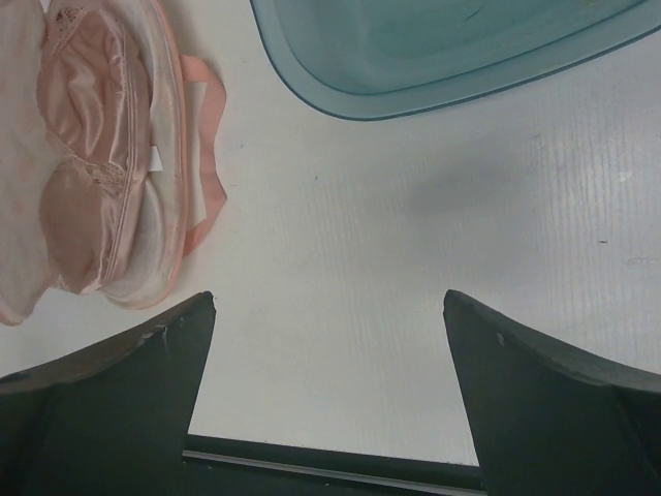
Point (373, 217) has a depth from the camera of 32.4 centimetres.
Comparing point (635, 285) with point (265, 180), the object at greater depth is point (265, 180).
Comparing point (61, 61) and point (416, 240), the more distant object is point (61, 61).
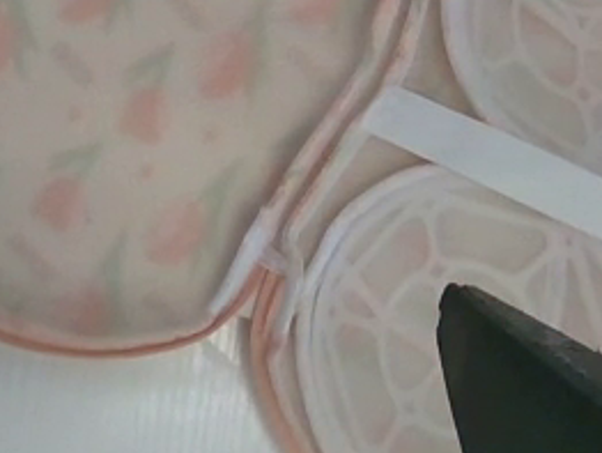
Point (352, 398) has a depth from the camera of 38.1 centimetres.
